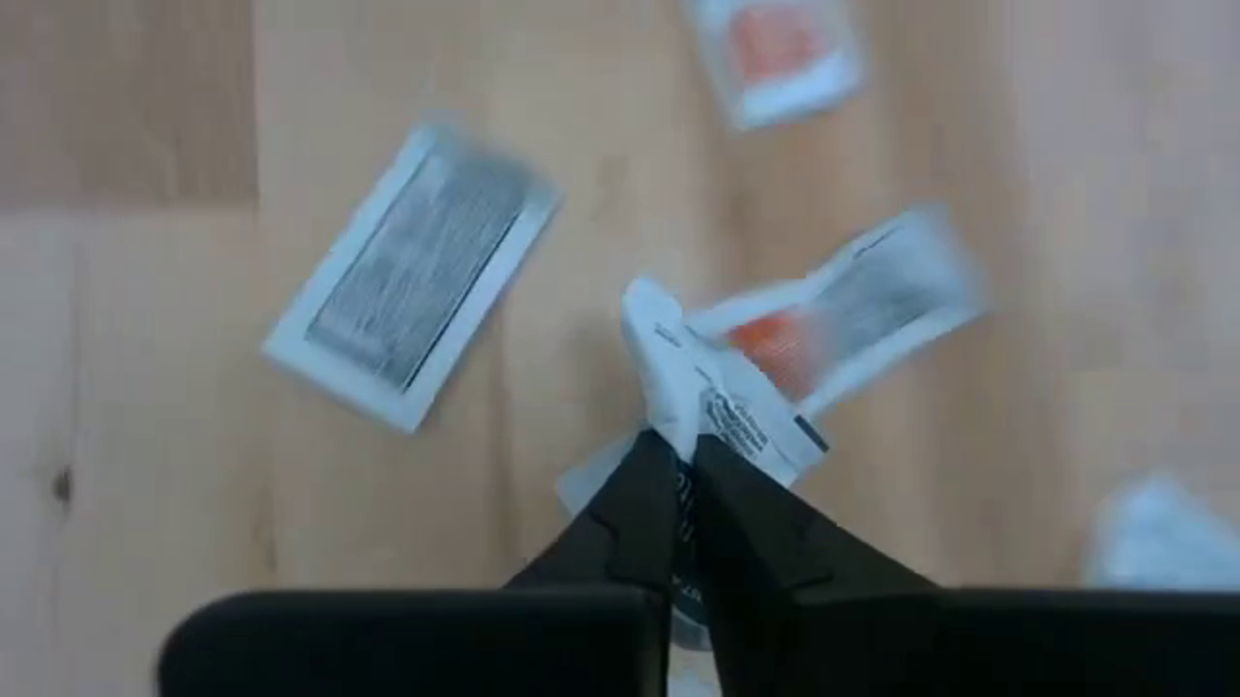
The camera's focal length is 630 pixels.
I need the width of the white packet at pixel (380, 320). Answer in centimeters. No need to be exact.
Just about 3cm.
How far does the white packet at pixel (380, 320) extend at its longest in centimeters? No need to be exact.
I'd guess 6cm.
